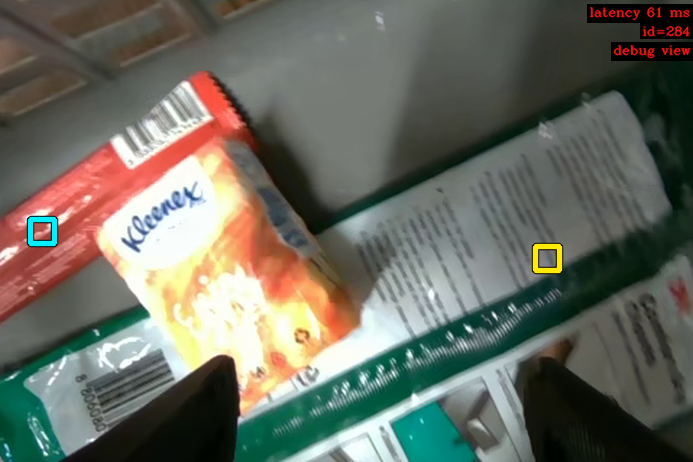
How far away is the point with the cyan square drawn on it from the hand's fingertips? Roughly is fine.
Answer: around 13 centimetres
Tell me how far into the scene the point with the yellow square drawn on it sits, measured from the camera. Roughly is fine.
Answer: around 17 centimetres
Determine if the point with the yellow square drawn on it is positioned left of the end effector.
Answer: nope
